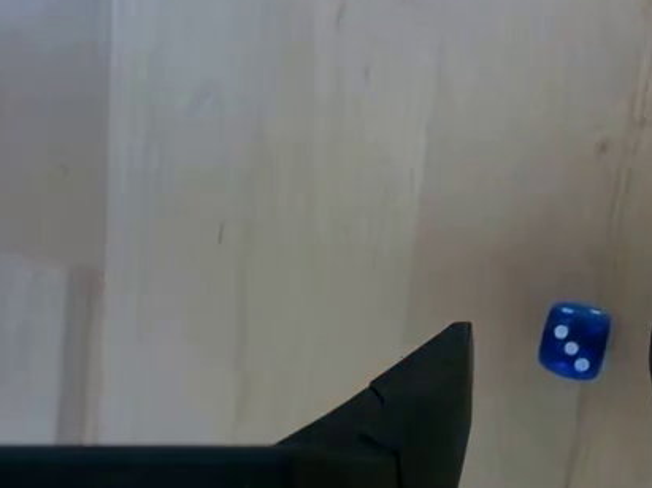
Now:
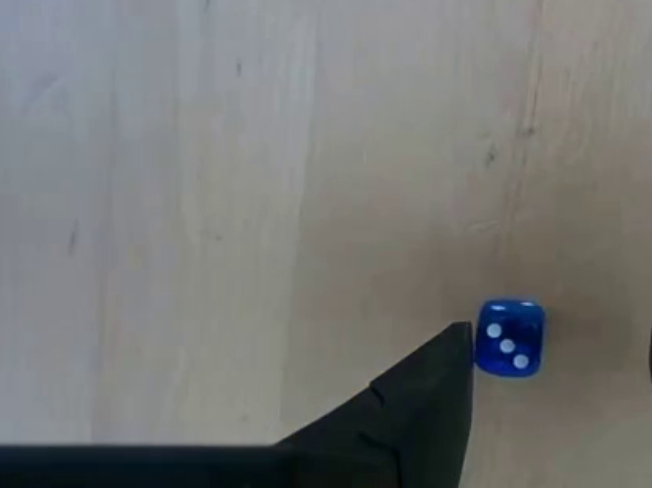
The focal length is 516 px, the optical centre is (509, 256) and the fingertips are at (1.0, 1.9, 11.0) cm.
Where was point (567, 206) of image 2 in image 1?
out of view
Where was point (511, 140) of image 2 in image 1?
[623, 130]
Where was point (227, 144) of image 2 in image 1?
[353, 148]
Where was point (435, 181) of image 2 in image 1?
[546, 176]
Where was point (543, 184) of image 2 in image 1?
out of view
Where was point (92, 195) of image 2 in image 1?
[237, 194]
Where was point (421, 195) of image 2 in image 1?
[532, 191]
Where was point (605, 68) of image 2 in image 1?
out of view
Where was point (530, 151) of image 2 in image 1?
[642, 141]
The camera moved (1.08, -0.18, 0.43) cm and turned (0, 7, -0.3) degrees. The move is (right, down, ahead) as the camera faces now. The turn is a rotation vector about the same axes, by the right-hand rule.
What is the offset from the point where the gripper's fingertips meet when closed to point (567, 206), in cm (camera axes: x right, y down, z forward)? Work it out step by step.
In image 1: out of view, so can't triangulate
Estimated depth ~ 11.5 cm
Right of the camera = (x - centre x) * depth / focal length = (567 - 509) * 11.5 / 516 = 1.3 cm
Down from the camera = (y - centre y) * depth / focal length = (206 - 256) * 11.5 / 516 = -1.1 cm
From the fingertips = (right, down, depth) - fingertips = (1.3, -1.1, 11.5) - (1.0, 1.9, 11.0) = (0.3, -3.0, 0.5) cm
If I closed now, would that point be between the fingertips? no
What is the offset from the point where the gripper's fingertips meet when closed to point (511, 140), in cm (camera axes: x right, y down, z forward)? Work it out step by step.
In image 1: (623, 130)
Lens distortion: small
Corrected for the turn = (623, 130) rotated by (0, -7, 0.3) degrees = (559, 133)
Shift in x = 559 - 511 = 48 px
Pixels from centre = 559 - 509 = 50 px
Depth = (focal length * move right - pixels from centre * move ahead) / shift = (516 * 1.08 - 50 * 0.43) / 48 = (557.28 - 21.5) / 48 = 535.78 / 48 = 11.2 cm
Right of the camera = (x - centre x) * depth / focal length = (511 - 509) * 11.2 / 516 = 0.0 cm
Down from the camera = (y - centre y) * depth / focal length = (140 - 256) * 11.2 / 516 = -2.5 cm
From the fingertips = (right, down, depth) - fingertips = (0.0, -2.5, 11.2) - (1.0, 1.9, 11.0) = (-1.0, -4.4, 0.2) cm
If I closed now, would that point be between the fingertips? no
